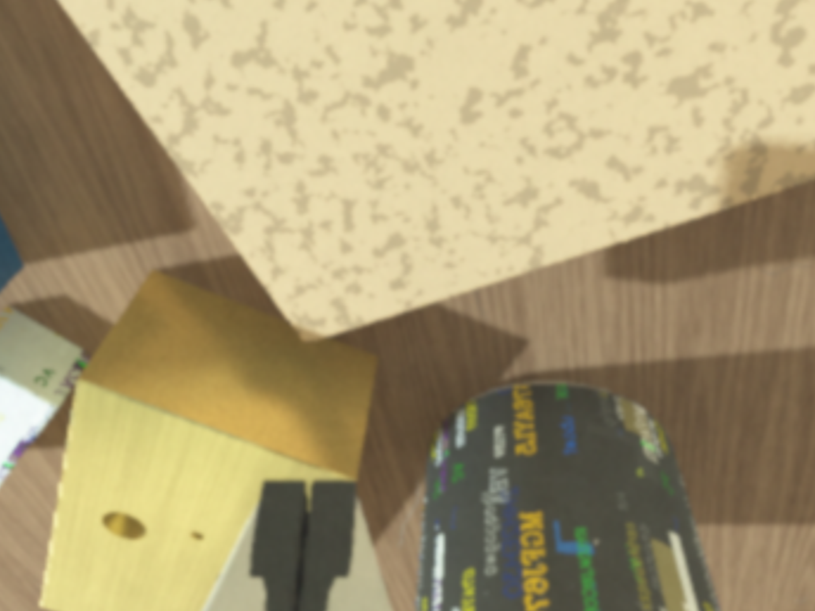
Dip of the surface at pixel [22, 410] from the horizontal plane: 0 degrees
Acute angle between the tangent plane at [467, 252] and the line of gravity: 90 degrees
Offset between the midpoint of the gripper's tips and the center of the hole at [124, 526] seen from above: 8 cm
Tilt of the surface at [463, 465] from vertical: 0 degrees
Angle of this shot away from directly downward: 38 degrees
